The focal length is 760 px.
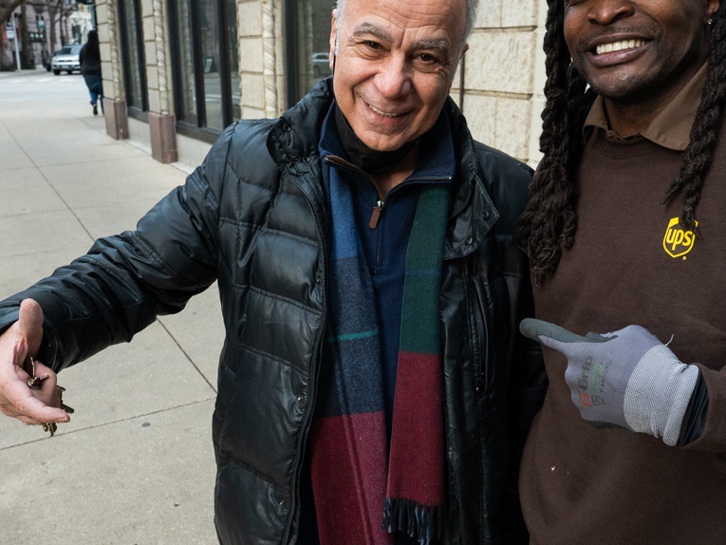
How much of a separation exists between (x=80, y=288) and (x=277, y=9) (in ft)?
21.0

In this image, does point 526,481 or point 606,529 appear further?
point 526,481

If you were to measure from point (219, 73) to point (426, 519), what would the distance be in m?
8.79

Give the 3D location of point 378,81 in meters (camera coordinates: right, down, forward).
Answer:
(0.03, -0.39, 1.53)

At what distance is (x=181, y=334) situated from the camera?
498cm

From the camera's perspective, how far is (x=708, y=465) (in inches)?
48.4

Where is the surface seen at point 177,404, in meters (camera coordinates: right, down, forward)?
(-0.99, 0.71, 4.07)

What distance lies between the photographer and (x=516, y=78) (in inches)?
164

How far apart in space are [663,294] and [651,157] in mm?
245

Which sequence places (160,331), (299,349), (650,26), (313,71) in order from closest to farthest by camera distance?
(650,26), (299,349), (160,331), (313,71)

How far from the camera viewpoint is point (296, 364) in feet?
4.99

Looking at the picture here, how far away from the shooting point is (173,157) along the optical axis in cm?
1105

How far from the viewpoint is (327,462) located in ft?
5.21

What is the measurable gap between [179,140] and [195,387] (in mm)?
7351

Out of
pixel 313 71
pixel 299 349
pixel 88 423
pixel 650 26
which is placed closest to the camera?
pixel 650 26

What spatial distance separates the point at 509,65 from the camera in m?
4.21

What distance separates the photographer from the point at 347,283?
5.05 feet

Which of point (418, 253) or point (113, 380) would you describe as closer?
point (418, 253)

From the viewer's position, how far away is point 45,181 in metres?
9.86

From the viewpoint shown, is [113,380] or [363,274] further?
[113,380]

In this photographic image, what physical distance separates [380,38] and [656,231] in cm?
67

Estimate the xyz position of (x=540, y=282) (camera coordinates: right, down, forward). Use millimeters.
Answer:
(346, 20, 1470)

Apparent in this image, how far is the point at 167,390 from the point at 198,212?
2727 mm
